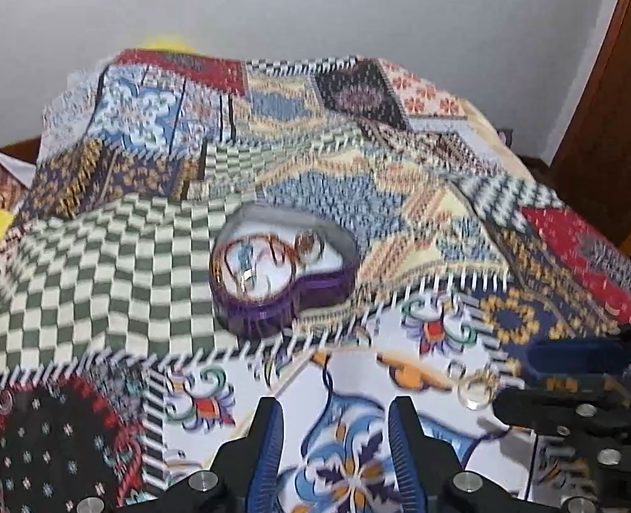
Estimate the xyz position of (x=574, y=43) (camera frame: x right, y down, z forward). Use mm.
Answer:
(1335, -1212, 1484)

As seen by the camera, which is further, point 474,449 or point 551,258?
point 551,258

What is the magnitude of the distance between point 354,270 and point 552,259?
199 millimetres

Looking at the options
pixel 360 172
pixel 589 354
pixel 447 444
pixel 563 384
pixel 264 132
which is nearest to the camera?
pixel 447 444

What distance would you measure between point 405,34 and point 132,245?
1.48 meters

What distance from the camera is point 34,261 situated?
9.77 inches

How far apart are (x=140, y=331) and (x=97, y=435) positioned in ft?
0.25

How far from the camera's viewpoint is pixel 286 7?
1167 millimetres

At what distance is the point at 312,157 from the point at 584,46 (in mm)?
2118

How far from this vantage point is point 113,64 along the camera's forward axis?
0.50 m

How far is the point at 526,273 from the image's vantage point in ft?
0.88

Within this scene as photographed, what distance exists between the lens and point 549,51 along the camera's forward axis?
151.0 cm

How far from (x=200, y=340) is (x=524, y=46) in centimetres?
196.8

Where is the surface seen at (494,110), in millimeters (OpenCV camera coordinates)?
(889, -774, 1721)

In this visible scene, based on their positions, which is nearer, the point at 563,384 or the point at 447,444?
the point at 447,444

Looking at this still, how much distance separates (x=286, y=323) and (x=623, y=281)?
0.32m

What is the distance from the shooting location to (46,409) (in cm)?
18.0

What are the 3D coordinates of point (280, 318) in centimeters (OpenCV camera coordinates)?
(-2.2, 3.8, 23.6)

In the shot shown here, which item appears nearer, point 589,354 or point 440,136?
point 589,354

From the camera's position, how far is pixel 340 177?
37.4 centimetres

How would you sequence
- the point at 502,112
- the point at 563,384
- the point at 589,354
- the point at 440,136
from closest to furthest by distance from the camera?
the point at 589,354 → the point at 563,384 → the point at 440,136 → the point at 502,112

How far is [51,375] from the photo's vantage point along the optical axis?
0.646 feet

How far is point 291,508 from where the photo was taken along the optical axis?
5.82 inches
